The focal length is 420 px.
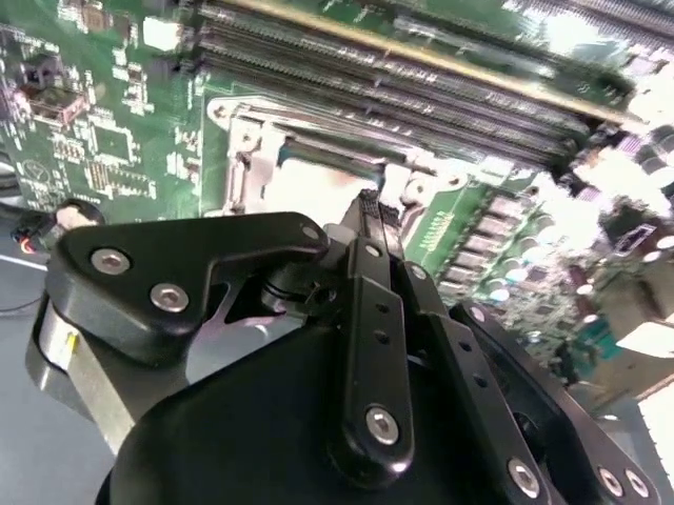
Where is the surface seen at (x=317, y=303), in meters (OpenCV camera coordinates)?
(-0.005, 0.014, 0.108)

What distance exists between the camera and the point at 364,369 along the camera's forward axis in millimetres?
71

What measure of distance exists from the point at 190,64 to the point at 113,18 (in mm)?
34

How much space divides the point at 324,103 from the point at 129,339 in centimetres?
10.8

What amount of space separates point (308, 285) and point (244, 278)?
18 millimetres

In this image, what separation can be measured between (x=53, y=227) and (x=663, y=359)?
29.9cm

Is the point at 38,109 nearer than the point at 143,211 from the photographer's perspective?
Yes

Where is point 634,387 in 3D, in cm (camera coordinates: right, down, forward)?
(13.9, 6.4, 19.2)

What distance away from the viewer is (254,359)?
7.3 centimetres

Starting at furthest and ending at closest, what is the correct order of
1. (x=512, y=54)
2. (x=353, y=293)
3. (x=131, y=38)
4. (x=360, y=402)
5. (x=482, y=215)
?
(x=482, y=215) > (x=131, y=38) > (x=512, y=54) > (x=353, y=293) > (x=360, y=402)

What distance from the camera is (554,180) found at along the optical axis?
147 millimetres

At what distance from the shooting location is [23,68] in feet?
0.480

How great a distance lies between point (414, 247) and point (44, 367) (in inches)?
5.80

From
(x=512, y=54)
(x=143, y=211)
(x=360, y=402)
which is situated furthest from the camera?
(x=143, y=211)

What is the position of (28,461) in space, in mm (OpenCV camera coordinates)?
(-124, 86, 168)

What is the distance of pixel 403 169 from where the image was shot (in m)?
0.159

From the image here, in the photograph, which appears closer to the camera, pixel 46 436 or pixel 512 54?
pixel 512 54

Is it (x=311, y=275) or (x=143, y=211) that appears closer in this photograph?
(x=311, y=275)

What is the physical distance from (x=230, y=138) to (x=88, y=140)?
6.7 cm

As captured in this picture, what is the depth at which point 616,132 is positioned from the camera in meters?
0.129

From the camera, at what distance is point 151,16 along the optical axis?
4.83 inches

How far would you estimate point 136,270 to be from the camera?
2.92 inches

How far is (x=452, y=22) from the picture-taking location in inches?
4.99
